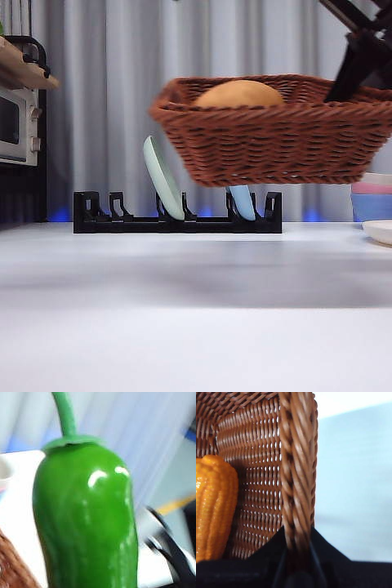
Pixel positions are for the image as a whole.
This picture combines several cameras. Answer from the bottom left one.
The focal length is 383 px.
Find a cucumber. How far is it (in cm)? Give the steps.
Pixel: (84, 573)
Edge pixels: (44, 558), (138, 548)
Span in pixels = √((138 - 44)² + (558 - 548)²) = 95 px
Actual span ≈ 2.6 cm
Depth = focal length × actual span / span in pixels = 383 × 2.6 / 95 = 10.5 cm
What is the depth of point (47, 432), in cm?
104.1
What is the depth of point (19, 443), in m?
0.993
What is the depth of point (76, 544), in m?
0.096
